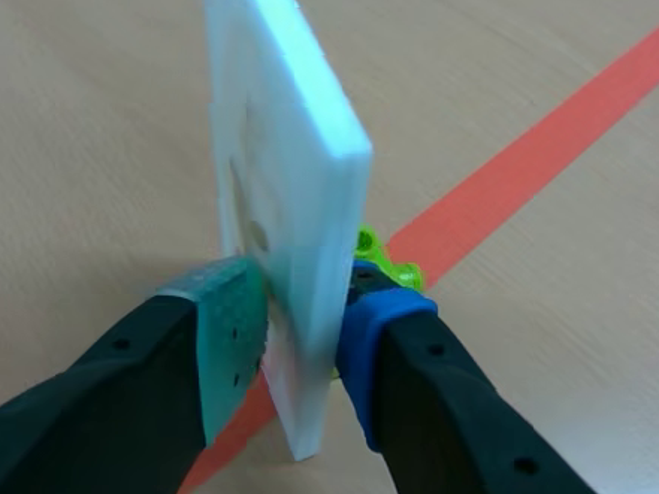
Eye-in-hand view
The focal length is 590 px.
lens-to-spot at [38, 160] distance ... 195 mm
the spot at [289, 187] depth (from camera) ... 83 mm
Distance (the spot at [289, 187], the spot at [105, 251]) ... 108 mm
